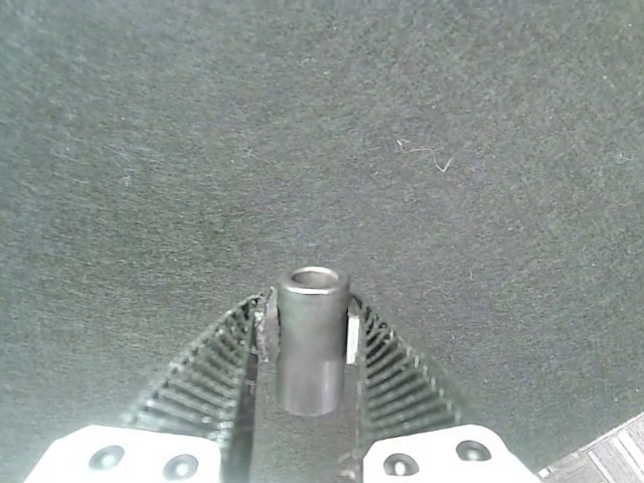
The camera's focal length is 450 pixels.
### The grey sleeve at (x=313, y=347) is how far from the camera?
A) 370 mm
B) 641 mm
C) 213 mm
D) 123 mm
D)

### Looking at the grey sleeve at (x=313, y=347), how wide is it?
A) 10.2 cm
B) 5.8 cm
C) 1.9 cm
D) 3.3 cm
C)

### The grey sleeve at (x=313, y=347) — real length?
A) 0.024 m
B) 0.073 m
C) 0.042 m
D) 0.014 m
C)

